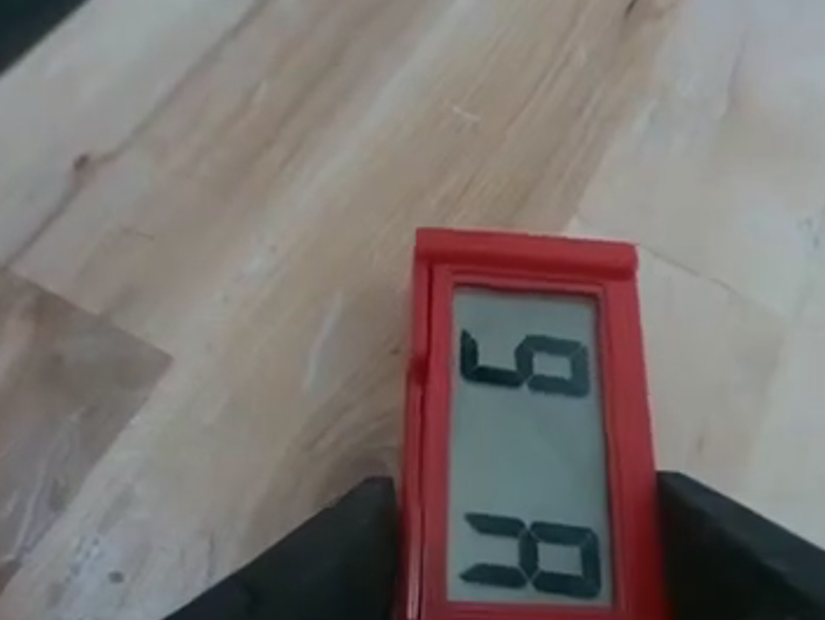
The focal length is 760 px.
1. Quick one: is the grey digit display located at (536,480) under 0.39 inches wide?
No
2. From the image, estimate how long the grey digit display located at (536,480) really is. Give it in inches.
Approx. 1.7 inches
